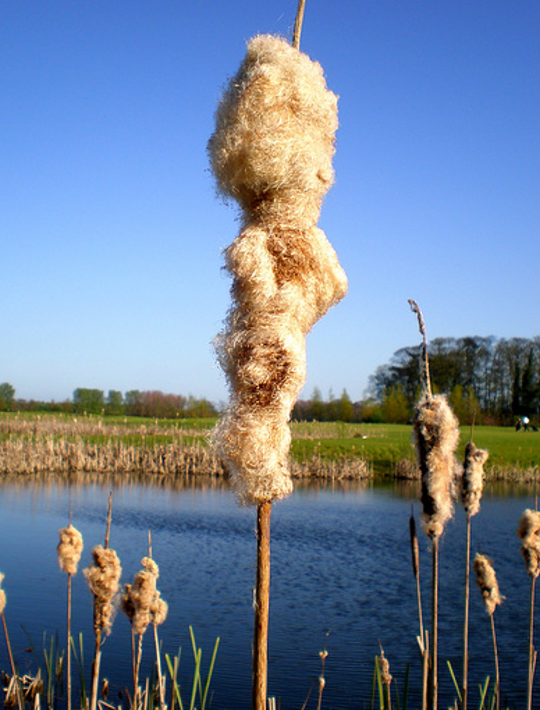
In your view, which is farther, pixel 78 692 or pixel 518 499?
pixel 518 499

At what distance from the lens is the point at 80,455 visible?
1771 centimetres

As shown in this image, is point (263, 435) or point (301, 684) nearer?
point (263, 435)

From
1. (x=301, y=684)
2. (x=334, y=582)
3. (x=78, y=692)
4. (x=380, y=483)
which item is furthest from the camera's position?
(x=380, y=483)

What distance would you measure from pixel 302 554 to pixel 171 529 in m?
2.75

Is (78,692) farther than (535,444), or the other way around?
(535,444)

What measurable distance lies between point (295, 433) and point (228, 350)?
2956cm

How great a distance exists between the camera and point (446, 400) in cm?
265

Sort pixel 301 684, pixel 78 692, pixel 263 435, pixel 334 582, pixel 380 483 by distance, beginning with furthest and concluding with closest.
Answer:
1. pixel 380 483
2. pixel 334 582
3. pixel 301 684
4. pixel 78 692
5. pixel 263 435

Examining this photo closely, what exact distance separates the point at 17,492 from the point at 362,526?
727 cm

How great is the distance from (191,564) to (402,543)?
15.0ft

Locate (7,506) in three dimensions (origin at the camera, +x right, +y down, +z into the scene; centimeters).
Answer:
(-499, 287, 1302)

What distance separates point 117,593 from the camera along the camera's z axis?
2.67 metres

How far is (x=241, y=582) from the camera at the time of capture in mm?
10135

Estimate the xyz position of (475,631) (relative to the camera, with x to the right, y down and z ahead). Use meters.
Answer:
(2.65, 3.57, 9.13)

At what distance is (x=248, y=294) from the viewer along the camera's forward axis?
206 centimetres

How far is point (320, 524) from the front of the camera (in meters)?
15.0

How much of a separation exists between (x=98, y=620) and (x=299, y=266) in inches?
57.5

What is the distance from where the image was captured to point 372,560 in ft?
39.9

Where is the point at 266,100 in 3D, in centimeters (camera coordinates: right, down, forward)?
(-1, -78, 211)

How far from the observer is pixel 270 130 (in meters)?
2.10

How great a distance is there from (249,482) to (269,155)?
0.98 meters

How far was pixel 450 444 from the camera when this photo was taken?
2.51 metres
